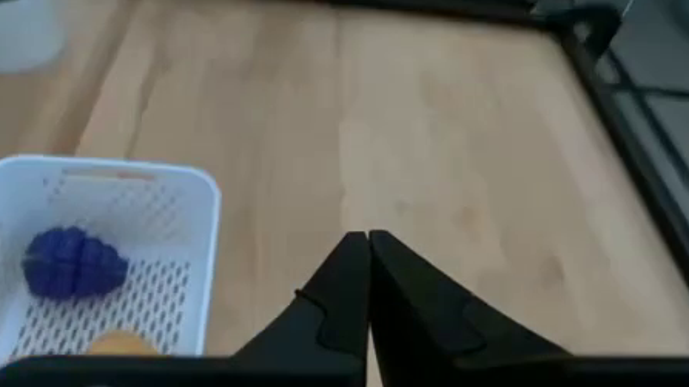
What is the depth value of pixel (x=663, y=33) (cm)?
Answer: 229.7 cm
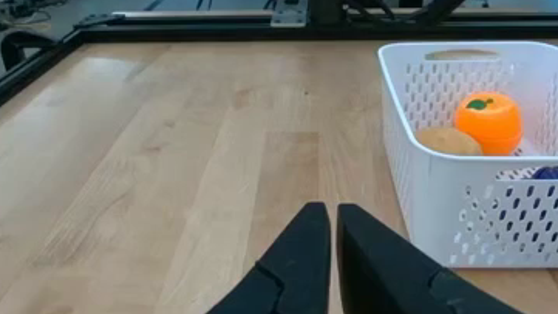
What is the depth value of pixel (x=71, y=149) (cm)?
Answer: 47.3 cm
